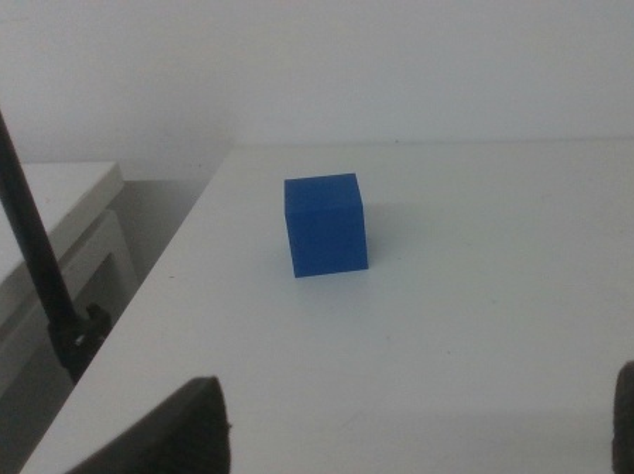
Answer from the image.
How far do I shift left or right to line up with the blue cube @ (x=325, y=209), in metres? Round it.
With respect to the gripper tips, the lateral displacement of the blue cube @ (x=325, y=209) is 0.06m left.
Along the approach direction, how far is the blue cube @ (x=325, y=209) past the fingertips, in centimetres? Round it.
The remaining forward travel before the fingers are even with the blue cube @ (x=325, y=209) is 30cm.
